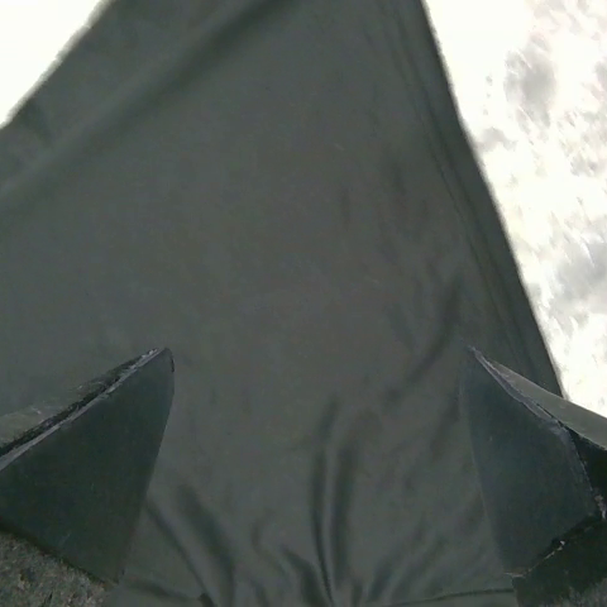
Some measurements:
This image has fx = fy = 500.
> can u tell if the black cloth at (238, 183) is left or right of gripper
left
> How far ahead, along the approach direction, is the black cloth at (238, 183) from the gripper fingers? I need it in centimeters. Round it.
16
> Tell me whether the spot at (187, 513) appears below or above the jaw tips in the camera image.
below
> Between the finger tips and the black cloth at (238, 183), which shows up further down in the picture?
the finger tips
